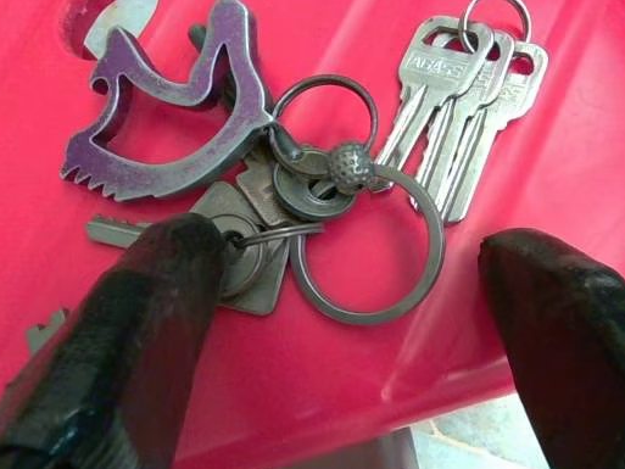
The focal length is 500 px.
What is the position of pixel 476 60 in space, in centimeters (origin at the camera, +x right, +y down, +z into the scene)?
(3.7, -4.0, 11.1)

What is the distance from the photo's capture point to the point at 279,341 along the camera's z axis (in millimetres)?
103

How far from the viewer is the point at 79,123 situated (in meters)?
0.13

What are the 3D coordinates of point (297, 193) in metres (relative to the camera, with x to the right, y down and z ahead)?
(-0.003, -0.009, 0.104)

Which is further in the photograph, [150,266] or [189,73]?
[189,73]

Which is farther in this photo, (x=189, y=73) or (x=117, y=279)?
(x=189, y=73)

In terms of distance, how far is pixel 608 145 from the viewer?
0.11 metres

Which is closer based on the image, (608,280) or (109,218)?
(608,280)

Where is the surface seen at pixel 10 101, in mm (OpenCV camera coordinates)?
(-81, -36, 135)

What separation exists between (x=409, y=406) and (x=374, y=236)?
0.04m

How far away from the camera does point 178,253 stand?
0.08 metres

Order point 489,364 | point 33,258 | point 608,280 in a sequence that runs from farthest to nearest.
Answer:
point 33,258 > point 489,364 > point 608,280

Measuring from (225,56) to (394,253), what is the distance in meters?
0.06

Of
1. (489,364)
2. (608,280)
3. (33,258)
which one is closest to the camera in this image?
(608,280)

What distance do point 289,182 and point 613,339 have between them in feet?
0.22

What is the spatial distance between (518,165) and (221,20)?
0.08m

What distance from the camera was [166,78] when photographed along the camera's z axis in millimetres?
117

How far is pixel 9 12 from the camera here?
0.14 meters

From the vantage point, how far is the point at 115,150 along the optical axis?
0.12 m

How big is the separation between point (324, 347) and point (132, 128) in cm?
7.2

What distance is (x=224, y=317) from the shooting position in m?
0.11

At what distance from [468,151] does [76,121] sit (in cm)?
9.7

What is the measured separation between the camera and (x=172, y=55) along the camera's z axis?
128 millimetres
